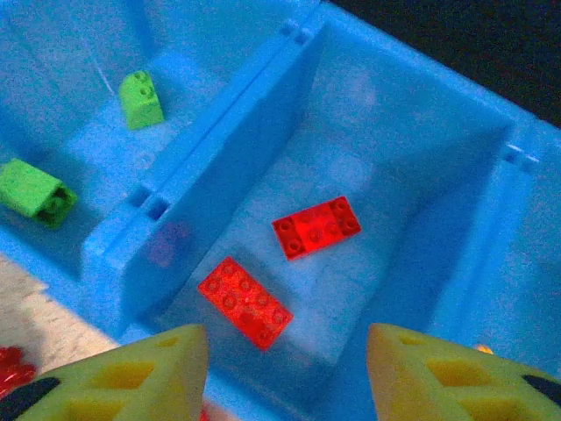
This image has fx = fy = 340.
Operator: Knock the green lego at pixel (x=141, y=105) into the red lego at pixel (x=230, y=288): which way does the red lego at pixel (x=230, y=288) go on camera, left or right?
A. right
B. left
Robot: A
Operator: After a 180-degree roll of the camera about its lens axis, is the green lego at pixel (x=141, y=105) pictured to the right or left of the red lego at pixel (x=230, y=288)?
A. right
B. left
Robot: A
